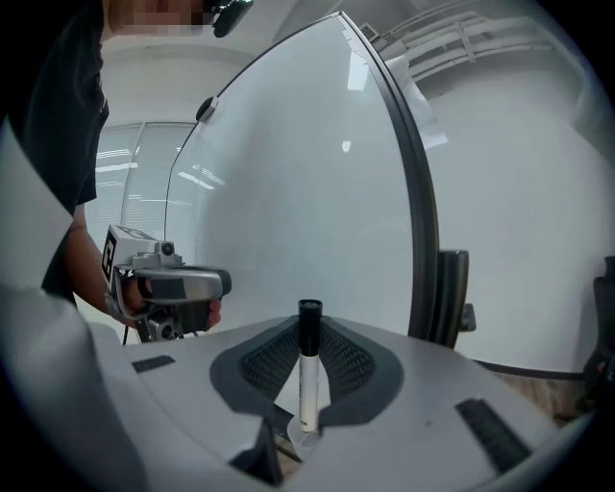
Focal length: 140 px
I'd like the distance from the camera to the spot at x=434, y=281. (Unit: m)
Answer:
0.09 m.
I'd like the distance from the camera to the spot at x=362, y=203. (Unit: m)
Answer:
0.13 m.
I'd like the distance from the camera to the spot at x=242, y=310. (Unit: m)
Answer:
0.25 m.
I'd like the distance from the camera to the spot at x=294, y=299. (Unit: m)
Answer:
0.18 m.
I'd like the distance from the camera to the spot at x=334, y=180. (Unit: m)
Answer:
0.15 m.
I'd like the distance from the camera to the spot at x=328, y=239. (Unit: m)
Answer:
0.15 m.
